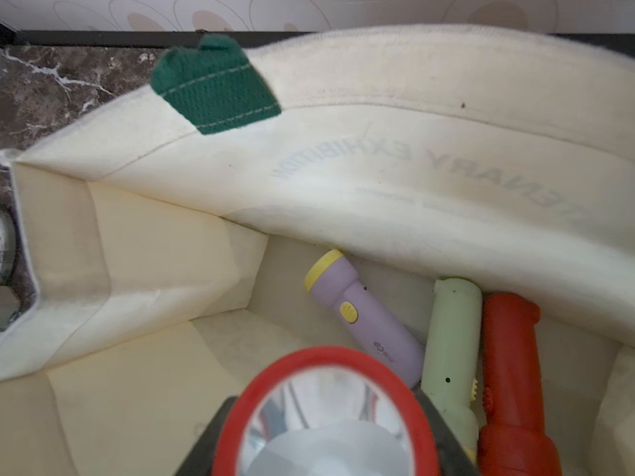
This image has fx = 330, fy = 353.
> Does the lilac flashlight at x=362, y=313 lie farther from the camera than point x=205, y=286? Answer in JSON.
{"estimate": true}
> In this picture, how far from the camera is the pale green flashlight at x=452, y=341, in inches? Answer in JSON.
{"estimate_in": 9.3}
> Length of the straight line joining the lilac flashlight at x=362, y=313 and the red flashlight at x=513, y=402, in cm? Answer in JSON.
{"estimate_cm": 11.3}
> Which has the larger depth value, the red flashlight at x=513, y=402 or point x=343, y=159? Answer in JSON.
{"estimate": "red flashlight at x=513, y=402"}
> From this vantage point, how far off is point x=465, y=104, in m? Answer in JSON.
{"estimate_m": 0.103}
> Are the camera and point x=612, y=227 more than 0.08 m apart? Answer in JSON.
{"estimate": true}
